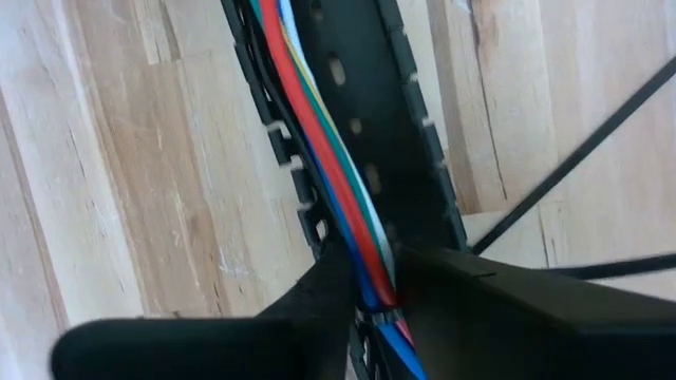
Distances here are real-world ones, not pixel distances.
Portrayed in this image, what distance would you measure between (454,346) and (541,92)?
0.12 m

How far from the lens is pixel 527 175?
14.9cm

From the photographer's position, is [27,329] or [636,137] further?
[27,329]

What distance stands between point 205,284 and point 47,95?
0.13 meters

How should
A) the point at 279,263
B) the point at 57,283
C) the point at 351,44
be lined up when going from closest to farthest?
1. the point at 351,44
2. the point at 279,263
3. the point at 57,283

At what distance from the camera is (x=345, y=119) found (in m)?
0.14

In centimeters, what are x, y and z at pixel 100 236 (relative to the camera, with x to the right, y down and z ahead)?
(-13.0, 2.4, 18.5)

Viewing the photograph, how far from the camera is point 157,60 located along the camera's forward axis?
166mm

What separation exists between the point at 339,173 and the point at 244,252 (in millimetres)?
101

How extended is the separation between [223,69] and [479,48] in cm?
11.6

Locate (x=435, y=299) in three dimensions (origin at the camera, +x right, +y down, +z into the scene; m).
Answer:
(0.021, 0.023, 0.074)

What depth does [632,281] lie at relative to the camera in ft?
0.49

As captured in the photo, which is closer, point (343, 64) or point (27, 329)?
point (343, 64)

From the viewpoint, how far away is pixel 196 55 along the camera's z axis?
0.535ft

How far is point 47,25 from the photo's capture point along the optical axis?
0.566 feet

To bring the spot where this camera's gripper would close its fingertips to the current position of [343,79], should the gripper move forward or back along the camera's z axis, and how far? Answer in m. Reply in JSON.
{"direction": "forward", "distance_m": 0.028}

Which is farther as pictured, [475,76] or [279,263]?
[279,263]

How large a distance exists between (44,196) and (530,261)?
253 millimetres

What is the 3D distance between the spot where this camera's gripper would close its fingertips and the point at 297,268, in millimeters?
72

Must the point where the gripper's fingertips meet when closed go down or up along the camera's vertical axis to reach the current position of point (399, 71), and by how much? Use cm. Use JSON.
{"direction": "up", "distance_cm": 6.7}

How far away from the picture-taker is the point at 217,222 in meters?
0.17

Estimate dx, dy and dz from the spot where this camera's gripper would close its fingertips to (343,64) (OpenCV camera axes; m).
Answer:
(-0.009, -0.070, 0.028)

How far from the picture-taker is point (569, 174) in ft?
0.48

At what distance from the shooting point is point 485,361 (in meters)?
0.06

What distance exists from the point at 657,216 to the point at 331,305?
15.8cm

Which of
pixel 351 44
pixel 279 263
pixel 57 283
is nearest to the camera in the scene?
pixel 351 44

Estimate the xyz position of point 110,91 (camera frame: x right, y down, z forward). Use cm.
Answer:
(-11.6, -5.2, 17.2)
